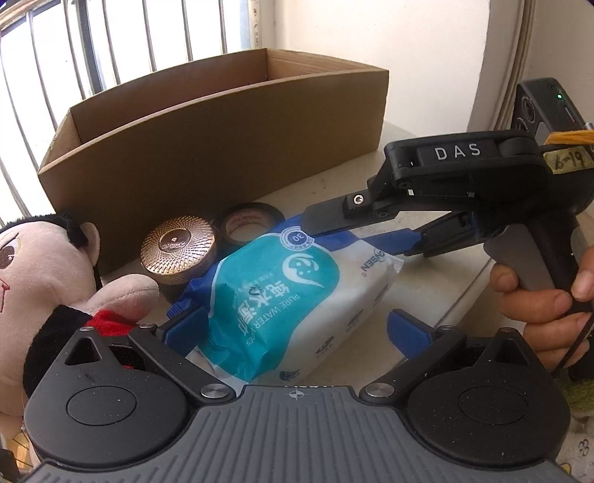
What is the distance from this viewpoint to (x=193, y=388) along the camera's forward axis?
0.208 ft

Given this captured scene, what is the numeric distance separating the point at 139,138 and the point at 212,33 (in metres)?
0.764

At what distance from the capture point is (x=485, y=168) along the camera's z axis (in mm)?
80

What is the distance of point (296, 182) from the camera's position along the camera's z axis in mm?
267

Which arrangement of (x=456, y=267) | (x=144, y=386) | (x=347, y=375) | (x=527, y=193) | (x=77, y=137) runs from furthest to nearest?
(x=77, y=137) → (x=456, y=267) → (x=347, y=375) → (x=527, y=193) → (x=144, y=386)

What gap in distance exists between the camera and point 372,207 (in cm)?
11.7

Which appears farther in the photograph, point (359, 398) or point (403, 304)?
point (403, 304)

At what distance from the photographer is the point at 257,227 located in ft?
0.680

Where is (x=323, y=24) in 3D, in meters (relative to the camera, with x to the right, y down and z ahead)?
(0.069, -0.602, 0.565)

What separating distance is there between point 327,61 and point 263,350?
33.2 cm

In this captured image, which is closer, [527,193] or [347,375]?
[527,193]

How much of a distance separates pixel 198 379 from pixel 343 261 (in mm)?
92

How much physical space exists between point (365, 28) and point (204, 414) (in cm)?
71.0

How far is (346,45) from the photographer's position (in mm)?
553

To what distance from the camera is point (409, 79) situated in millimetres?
470

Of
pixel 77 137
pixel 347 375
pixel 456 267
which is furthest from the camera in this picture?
pixel 77 137

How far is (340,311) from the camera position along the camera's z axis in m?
0.124

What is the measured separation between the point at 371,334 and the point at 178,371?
11.9 centimetres

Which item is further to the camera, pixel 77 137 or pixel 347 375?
pixel 77 137

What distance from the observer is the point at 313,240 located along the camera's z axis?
0.467 feet

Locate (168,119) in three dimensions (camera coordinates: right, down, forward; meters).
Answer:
(-0.078, -0.080, 0.144)

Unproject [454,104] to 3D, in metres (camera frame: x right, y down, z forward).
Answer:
(0.296, -0.274, 0.412)

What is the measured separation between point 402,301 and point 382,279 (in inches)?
1.75
